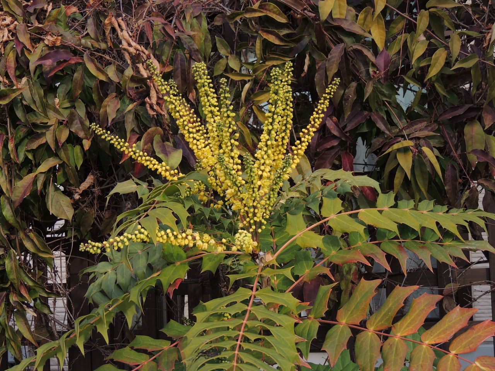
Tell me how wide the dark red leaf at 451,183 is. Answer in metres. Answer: 0.025 metres.
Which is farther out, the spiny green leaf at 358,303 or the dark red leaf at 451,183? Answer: The dark red leaf.
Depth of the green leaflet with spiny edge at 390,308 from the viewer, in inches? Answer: 35.2 inches.
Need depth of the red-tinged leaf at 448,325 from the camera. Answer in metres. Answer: 0.872 metres.
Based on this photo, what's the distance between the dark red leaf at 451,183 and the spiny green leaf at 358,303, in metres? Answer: 0.478 metres.
